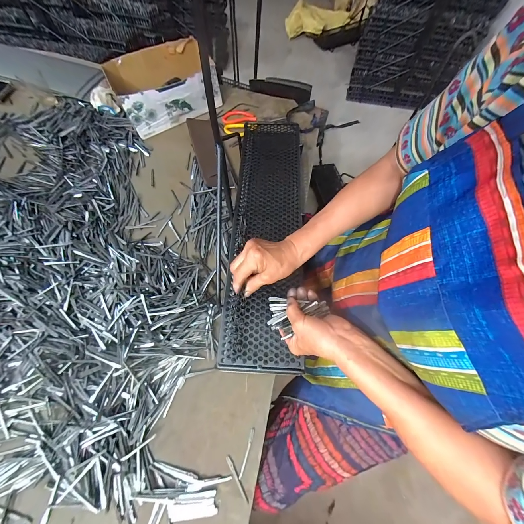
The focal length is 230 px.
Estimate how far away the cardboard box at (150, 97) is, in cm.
69.5
